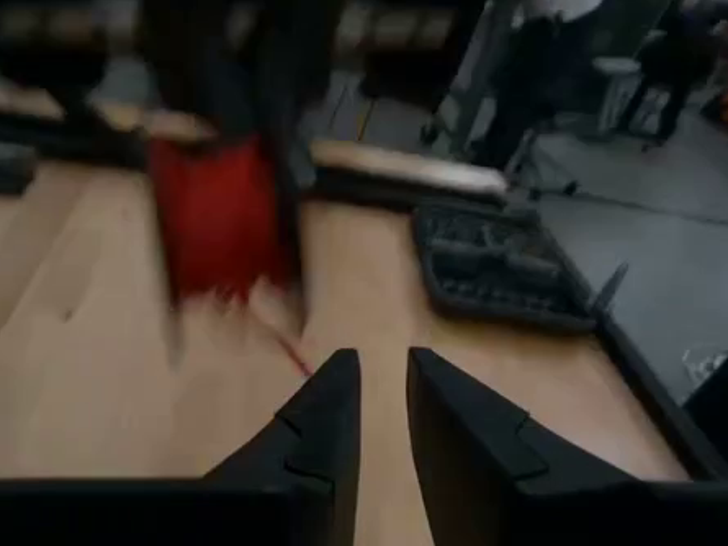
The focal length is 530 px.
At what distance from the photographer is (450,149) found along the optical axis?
3109 mm

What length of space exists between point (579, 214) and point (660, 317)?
0.887 m

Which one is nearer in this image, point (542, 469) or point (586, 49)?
point (542, 469)

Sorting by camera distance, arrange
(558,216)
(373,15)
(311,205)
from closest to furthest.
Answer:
(373,15) → (311,205) → (558,216)

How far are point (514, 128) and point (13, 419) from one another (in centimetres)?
285.4

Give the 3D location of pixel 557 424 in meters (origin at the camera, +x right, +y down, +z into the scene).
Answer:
(0.153, 0.121, 0.430)

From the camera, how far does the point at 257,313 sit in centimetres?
44.2

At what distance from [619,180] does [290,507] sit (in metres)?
4.081

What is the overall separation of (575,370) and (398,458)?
0.713 feet

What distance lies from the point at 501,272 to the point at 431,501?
0.504 m

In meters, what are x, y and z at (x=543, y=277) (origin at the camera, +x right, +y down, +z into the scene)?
(0.192, 0.005, 0.584)

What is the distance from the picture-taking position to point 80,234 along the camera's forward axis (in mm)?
464

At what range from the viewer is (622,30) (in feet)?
9.062

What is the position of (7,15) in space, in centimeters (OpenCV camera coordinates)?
(-12.5, -9.0, 17.9)

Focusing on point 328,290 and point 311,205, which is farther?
point 311,205

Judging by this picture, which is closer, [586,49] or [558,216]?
[586,49]

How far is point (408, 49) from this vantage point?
8.98 inches

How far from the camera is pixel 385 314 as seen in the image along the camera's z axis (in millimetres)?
488

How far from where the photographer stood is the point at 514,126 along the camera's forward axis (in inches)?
111.79

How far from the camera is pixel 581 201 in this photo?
3225 millimetres

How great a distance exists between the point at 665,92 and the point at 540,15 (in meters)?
2.251

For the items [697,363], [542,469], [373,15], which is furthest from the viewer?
[697,363]

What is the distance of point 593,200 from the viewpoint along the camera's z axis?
329.2 cm
